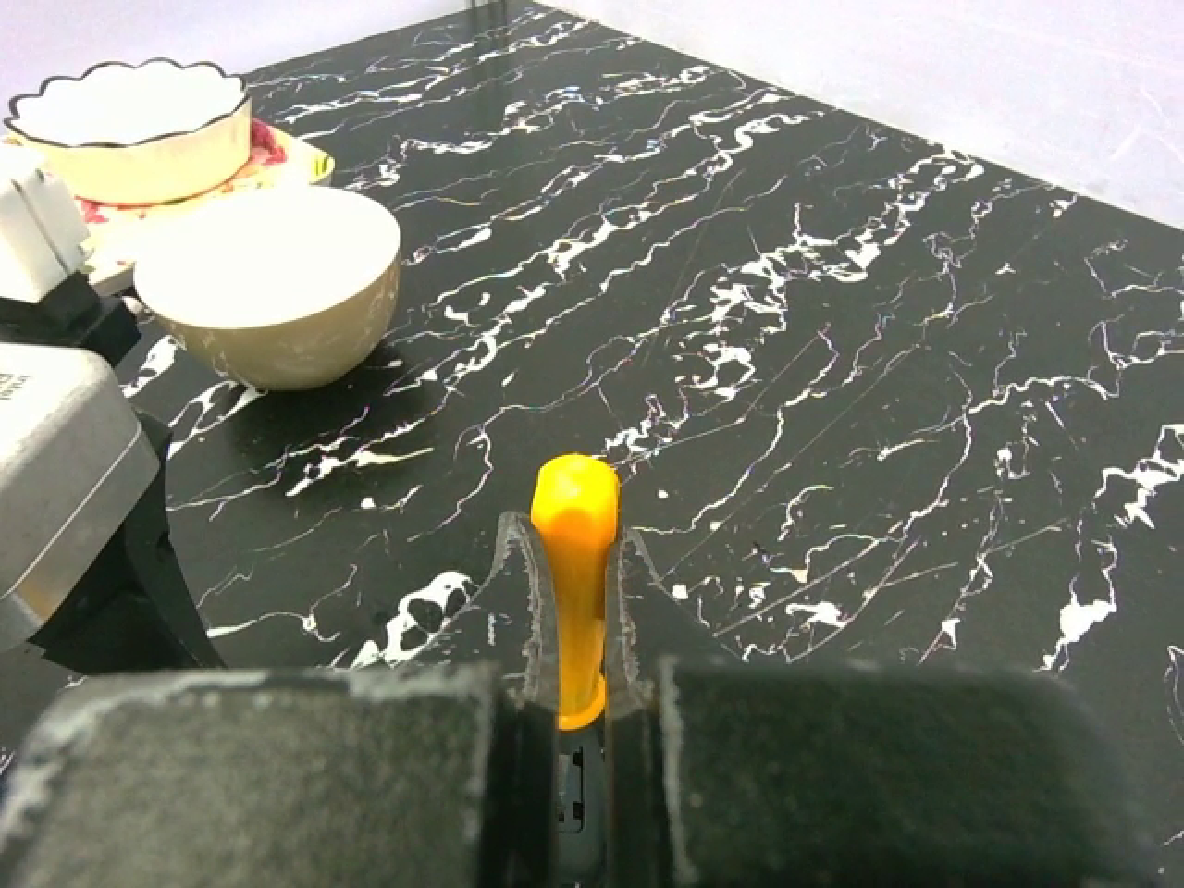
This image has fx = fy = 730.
A puck slides from the cream bowl at 272,282 horizontally toward the left border of the image. Will it go over the image's central vertical line? no
Which image direction, left or right, takes a centred tool toward the cream bowl at 272,282? left
